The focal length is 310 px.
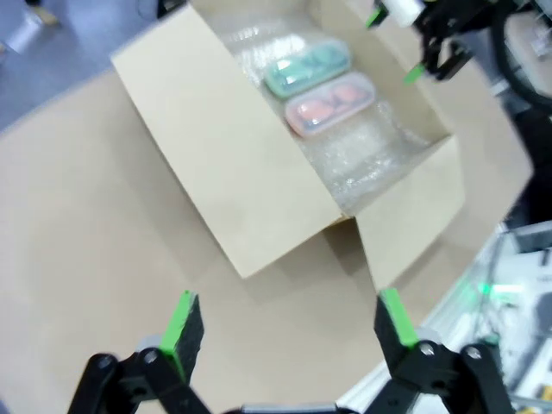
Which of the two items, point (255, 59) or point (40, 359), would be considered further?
point (255, 59)

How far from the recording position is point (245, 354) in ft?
1.202

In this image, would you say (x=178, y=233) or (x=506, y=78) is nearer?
(x=506, y=78)

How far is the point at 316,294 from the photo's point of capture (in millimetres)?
410

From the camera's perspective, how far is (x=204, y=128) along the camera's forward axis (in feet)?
1.098

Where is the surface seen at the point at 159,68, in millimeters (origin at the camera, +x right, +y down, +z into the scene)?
(-143, -177, 341)

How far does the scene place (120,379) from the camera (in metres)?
0.084

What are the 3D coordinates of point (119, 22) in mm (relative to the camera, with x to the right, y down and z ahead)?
(-881, -1065, 1378)

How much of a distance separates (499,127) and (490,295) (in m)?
0.438

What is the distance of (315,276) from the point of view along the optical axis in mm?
416

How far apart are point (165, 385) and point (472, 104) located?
0.801 metres

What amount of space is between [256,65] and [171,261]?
323 mm

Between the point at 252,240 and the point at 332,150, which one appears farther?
the point at 332,150

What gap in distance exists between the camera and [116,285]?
339mm

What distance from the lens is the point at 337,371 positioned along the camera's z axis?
1.298 ft

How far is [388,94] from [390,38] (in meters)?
0.214

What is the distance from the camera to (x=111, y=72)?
395mm

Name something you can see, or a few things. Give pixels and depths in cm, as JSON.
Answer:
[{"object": "mint green case", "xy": [306, 68], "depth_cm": 45.6}, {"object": "pink case", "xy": [328, 103], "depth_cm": 46.4}]
